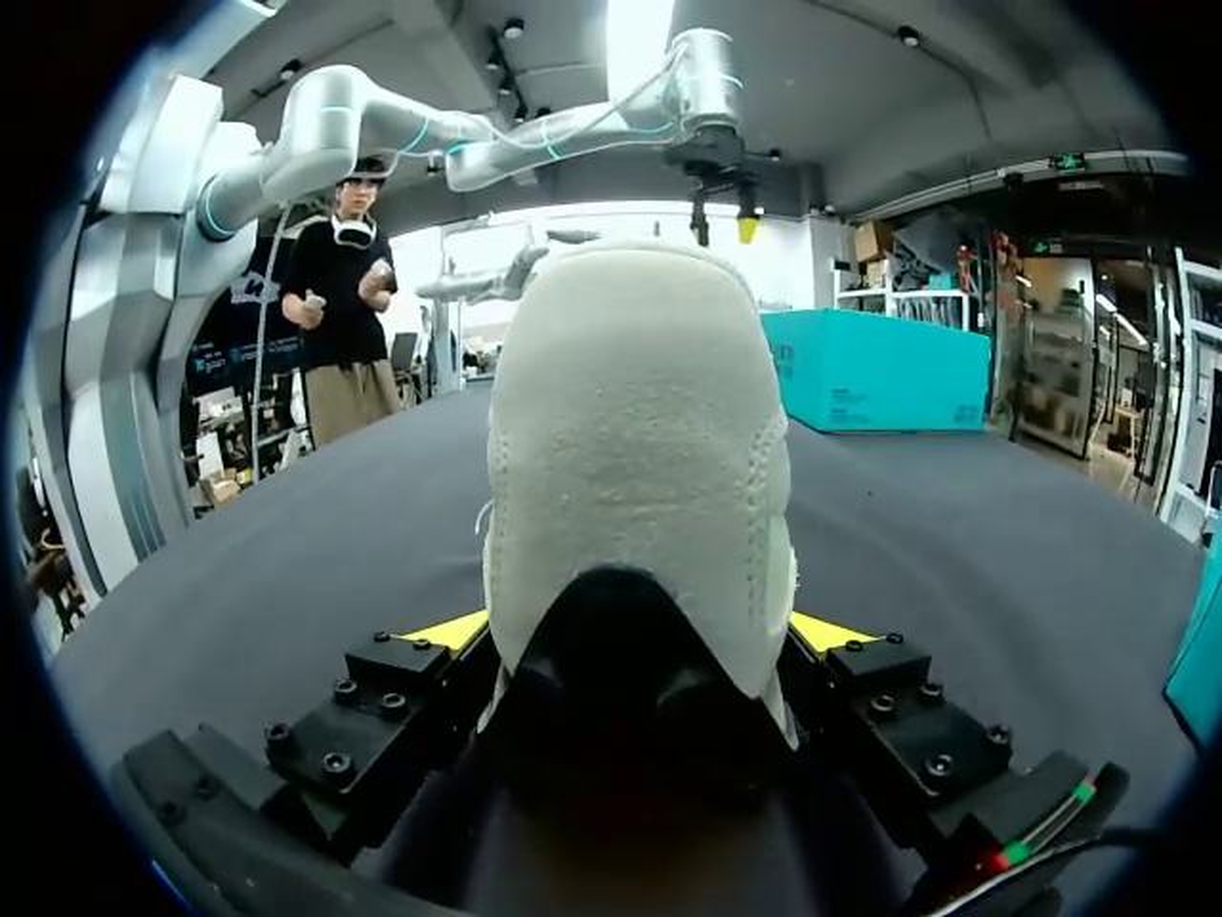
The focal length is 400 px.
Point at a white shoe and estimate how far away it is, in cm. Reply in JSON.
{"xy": [638, 453], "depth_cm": 6.4}
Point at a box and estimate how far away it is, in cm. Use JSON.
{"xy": [854, 371], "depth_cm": 39.4}
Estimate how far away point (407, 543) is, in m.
0.205
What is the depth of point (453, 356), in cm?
207.7
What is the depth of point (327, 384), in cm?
99.0
